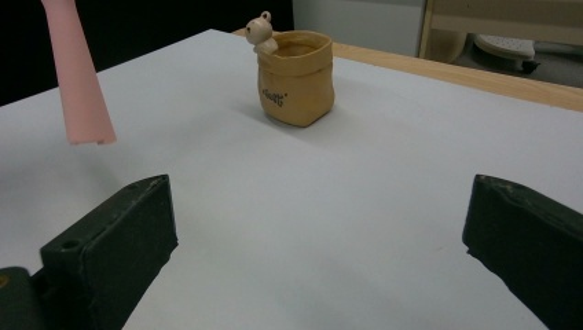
From where this photo was taken, how far away is the spot at column 139, row 138 (centimeters)?
34.2 centimetres.

From where this photo was taken, how far away is the pot near column 296, row 77 (centimeters)?
28.0 centimetres.

From where this photo was taken, how far away is the brush handle near column 76, row 76 (centimeters)?
19.5 centimetres.

From where this photo was taken, how far away is the spot at column 561, row 37 (centimeters)?
105.4 centimetres.

